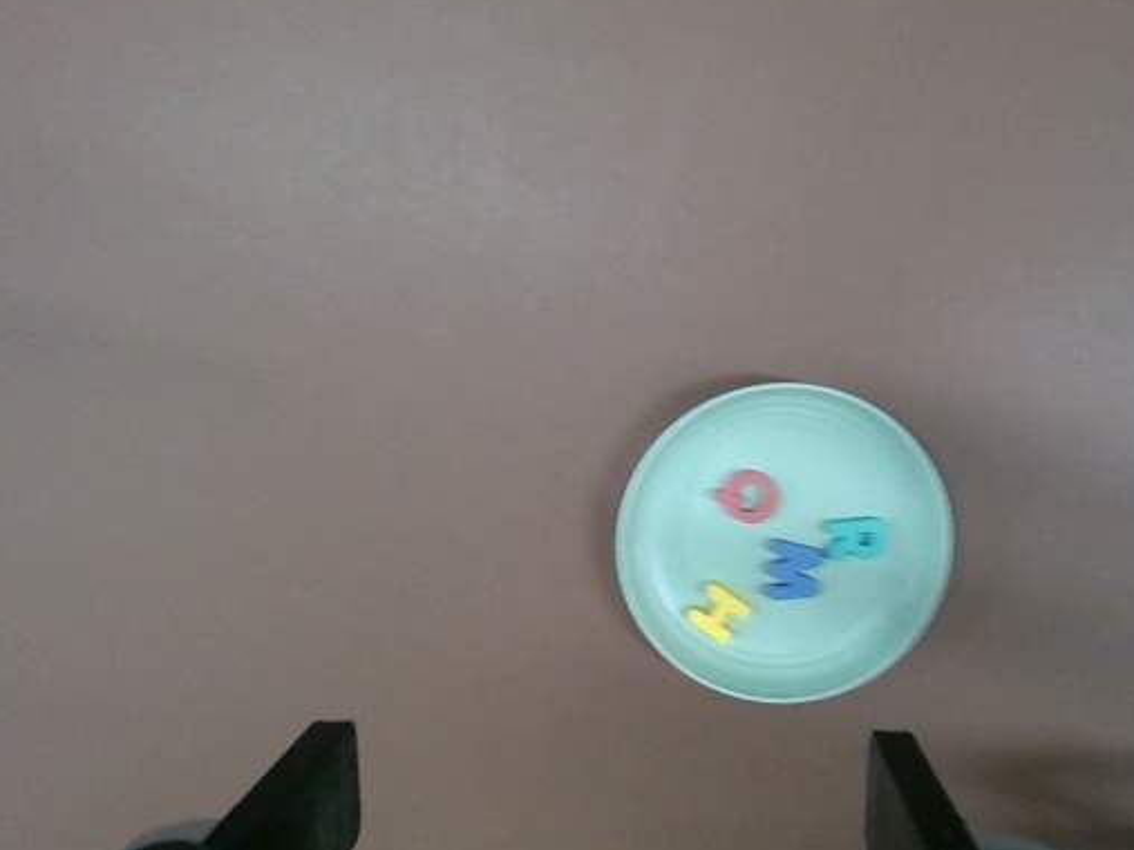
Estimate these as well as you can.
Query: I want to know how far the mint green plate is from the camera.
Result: It's roughly 21.8 inches from the lens.
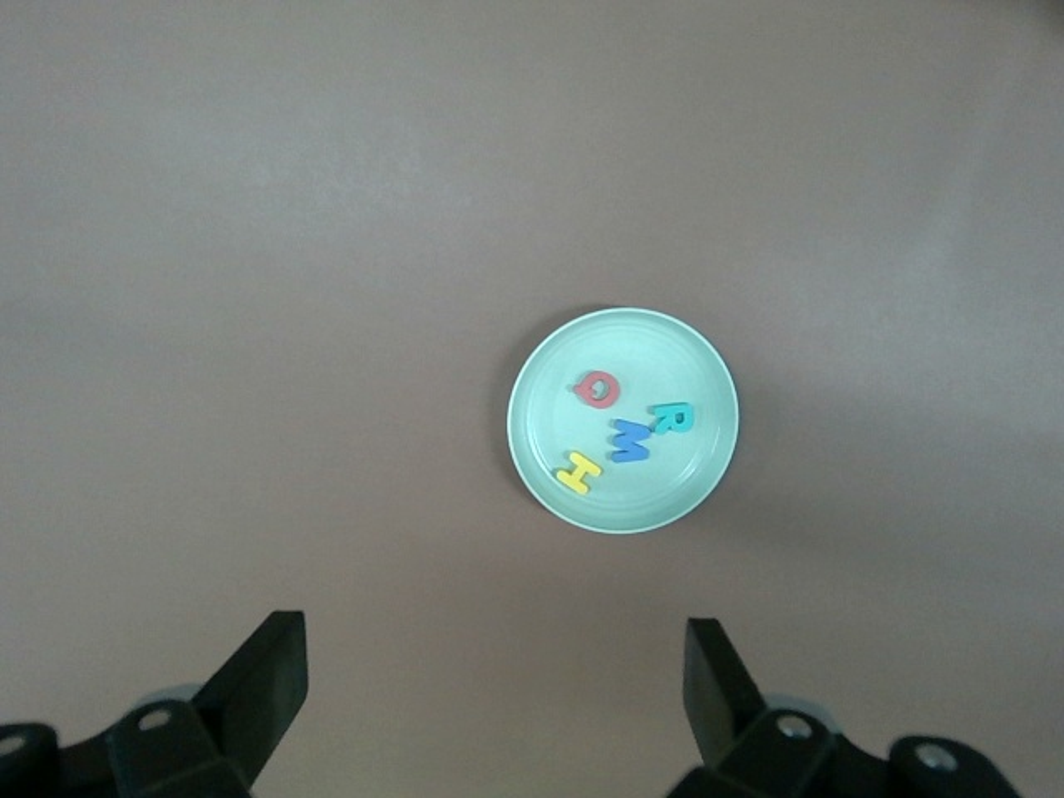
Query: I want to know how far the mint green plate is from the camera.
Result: It's roughly 22.4 inches from the lens.
